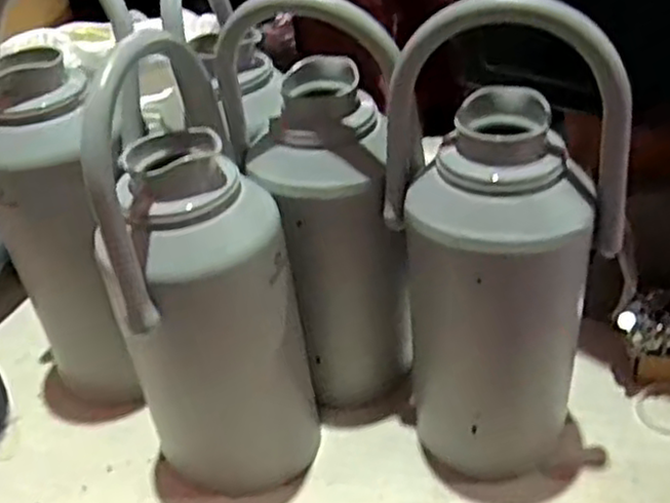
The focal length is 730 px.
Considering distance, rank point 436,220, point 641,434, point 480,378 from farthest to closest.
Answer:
point 641,434 → point 480,378 → point 436,220

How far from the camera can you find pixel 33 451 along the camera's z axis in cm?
80.2

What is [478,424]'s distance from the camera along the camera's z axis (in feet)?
2.232

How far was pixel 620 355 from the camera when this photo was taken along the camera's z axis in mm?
804

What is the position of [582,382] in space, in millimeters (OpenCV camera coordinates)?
(267, 141, 789)

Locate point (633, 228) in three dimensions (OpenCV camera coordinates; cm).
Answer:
(32.1, -2.5, 78.7)

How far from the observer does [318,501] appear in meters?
0.712

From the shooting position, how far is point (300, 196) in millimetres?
650

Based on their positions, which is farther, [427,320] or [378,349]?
[378,349]

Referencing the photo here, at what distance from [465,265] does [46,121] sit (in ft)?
1.385

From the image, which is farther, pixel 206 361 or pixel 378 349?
pixel 378 349

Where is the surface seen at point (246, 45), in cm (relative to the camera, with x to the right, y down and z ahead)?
(-9.4, -21.8, 77.4)

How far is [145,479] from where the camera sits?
0.749 m

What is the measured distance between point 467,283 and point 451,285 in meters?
0.015

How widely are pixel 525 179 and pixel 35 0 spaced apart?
1.009 m

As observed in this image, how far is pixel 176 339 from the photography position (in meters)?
0.600

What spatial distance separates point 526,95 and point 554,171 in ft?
0.227

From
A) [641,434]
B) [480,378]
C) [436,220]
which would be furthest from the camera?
[641,434]

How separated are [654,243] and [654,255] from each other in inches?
0.55

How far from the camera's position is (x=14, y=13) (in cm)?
123.6

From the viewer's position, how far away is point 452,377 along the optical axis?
673mm

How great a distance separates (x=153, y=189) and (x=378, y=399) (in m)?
0.379
